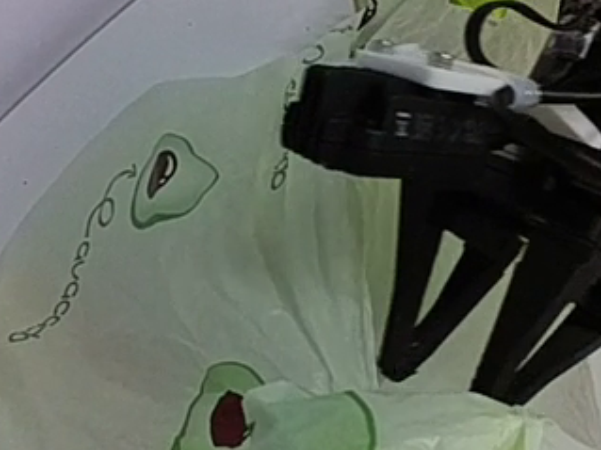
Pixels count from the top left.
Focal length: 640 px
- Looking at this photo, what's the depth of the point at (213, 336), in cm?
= 36.7
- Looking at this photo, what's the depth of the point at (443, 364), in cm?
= 34.1
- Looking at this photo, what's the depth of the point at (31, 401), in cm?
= 36.2
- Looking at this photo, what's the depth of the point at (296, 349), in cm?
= 34.9
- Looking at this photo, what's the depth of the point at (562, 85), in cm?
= 19.1
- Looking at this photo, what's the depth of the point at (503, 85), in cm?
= 16.2
